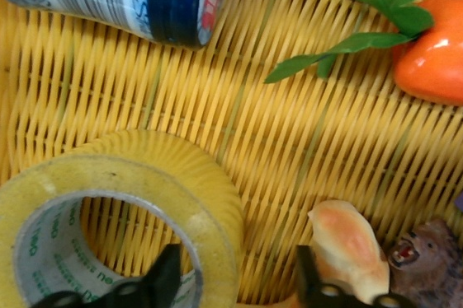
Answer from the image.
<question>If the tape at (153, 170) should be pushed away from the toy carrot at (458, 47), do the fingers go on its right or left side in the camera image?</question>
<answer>right</answer>
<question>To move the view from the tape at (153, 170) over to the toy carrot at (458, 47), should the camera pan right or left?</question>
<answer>right</answer>
